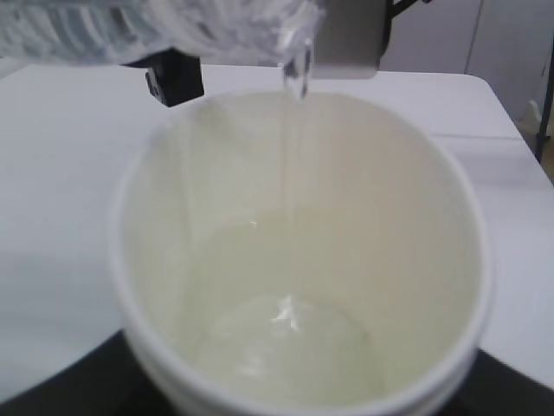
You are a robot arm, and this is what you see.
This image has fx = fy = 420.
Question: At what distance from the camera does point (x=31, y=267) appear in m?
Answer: 0.259

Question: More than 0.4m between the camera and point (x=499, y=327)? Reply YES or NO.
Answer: NO.

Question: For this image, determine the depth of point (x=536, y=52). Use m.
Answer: 1.397

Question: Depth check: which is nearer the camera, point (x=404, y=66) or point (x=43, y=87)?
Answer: point (x=43, y=87)

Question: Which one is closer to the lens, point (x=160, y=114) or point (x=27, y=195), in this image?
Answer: point (x=27, y=195)

